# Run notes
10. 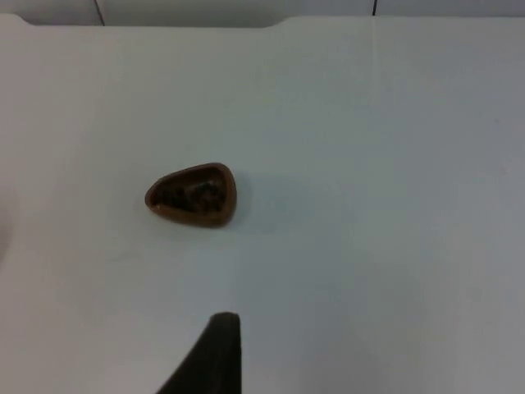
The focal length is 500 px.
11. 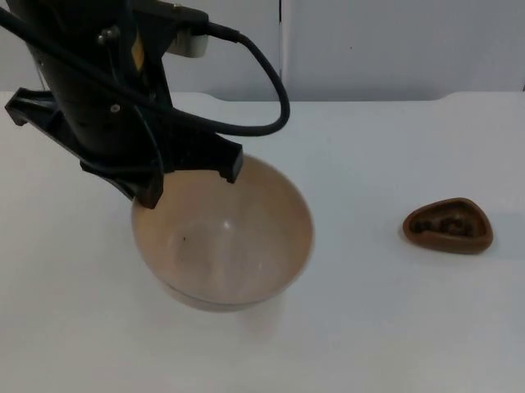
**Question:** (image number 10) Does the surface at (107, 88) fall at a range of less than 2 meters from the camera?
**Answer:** yes

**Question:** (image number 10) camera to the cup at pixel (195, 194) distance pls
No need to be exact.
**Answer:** around 0.53 meters

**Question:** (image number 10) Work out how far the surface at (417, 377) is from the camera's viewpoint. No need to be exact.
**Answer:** around 0.42 meters

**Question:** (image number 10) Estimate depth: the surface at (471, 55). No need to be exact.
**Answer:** around 0.65 meters

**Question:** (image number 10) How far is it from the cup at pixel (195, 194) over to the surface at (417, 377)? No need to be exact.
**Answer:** around 0.28 meters

